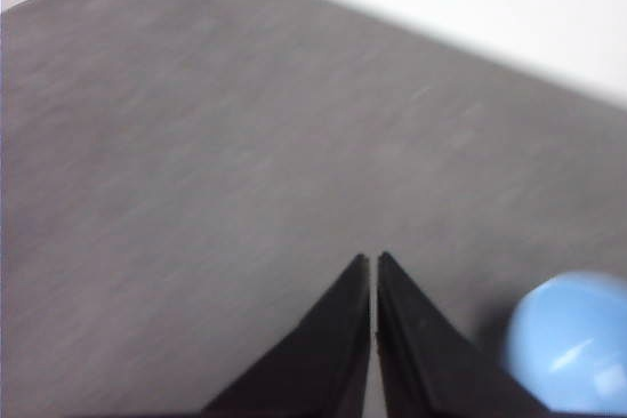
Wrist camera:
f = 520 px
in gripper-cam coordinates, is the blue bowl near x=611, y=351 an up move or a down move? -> down
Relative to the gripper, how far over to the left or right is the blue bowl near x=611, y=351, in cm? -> right by 14 centimetres
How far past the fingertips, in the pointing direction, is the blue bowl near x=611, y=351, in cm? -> about 15 centimetres
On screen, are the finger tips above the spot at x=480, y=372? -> yes
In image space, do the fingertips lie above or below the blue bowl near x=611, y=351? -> above
